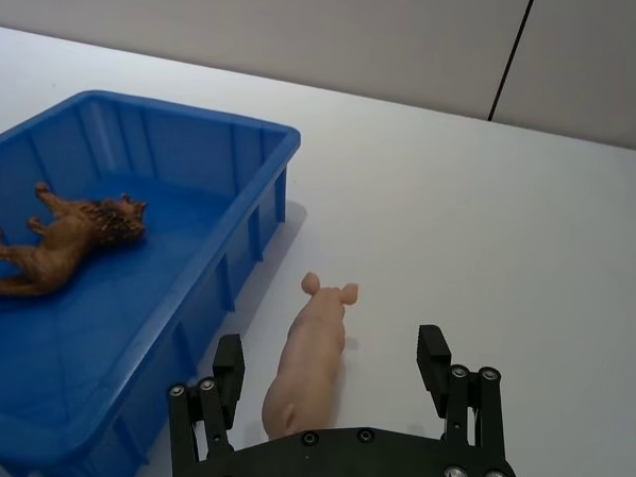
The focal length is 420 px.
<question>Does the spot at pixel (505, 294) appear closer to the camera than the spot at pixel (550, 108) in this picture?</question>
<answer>yes</answer>
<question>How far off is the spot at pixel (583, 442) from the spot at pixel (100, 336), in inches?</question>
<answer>10.5 in</answer>
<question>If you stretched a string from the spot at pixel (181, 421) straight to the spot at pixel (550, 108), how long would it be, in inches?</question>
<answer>19.8 in</answer>
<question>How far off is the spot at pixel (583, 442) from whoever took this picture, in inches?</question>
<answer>8.4 in</answer>
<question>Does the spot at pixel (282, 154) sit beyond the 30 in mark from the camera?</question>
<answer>no</answer>
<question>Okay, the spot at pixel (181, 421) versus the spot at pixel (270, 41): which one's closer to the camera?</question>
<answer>the spot at pixel (181, 421)</answer>
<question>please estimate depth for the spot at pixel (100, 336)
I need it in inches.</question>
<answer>9.4 in</answer>
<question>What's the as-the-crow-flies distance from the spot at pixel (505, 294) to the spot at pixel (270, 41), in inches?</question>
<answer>16.4 in</answer>
